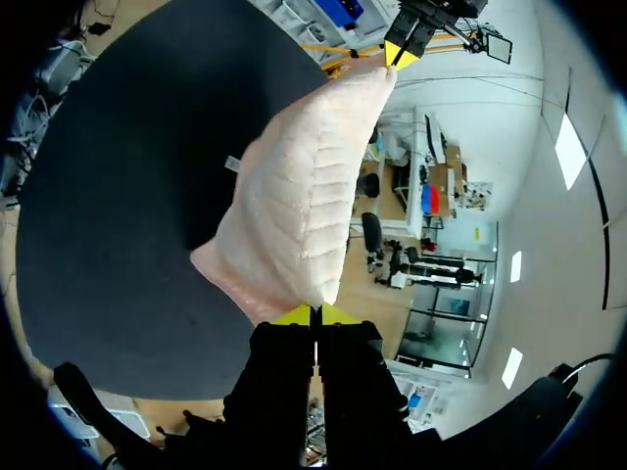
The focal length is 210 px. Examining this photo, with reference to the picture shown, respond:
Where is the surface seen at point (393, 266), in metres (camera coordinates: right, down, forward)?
(0.838, 0.368, 2.196)

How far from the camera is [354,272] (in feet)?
6.842

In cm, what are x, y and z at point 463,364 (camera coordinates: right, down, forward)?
(255.3, 230.0, 239.6)

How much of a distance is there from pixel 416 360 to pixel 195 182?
420.3 cm

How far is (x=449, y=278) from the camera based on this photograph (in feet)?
6.616

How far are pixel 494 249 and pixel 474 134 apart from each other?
2.434 meters

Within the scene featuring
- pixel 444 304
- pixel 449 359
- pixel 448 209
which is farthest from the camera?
pixel 444 304

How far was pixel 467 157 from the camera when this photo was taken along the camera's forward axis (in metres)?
1.936

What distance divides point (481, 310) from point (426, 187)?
2.963 metres

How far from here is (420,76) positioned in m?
1.300

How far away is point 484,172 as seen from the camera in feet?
6.589

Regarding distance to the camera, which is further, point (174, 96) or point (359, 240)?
point (359, 240)

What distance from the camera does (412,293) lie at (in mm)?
3672

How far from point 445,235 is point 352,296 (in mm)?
2582

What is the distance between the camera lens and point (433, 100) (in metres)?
1.478

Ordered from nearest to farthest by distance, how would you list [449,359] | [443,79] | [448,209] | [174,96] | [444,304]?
[174,96] < [443,79] < [448,209] < [449,359] < [444,304]

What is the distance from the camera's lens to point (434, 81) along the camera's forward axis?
1278 mm

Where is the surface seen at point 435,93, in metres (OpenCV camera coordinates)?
(1.114, -1.342, 1.392)

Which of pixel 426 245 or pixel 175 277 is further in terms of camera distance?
pixel 426 245

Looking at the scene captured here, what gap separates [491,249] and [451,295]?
1.192m

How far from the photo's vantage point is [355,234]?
205.7 centimetres

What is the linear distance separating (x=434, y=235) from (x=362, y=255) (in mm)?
2187

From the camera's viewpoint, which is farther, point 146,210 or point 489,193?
point 489,193
